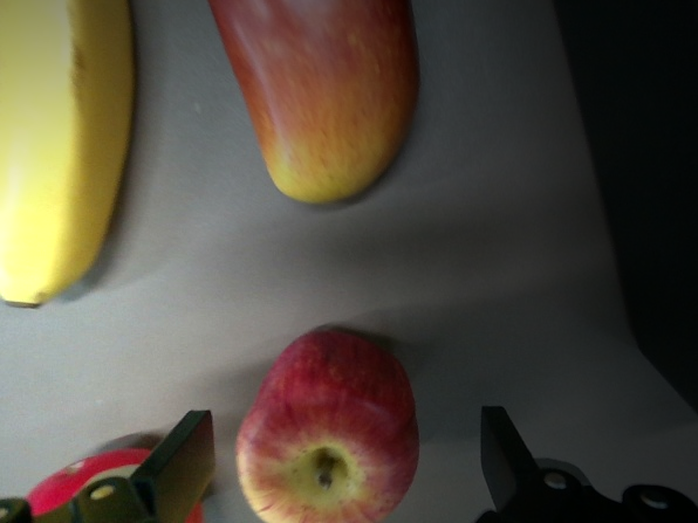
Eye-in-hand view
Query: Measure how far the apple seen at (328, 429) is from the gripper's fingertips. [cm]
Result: Approx. 1.4 cm.
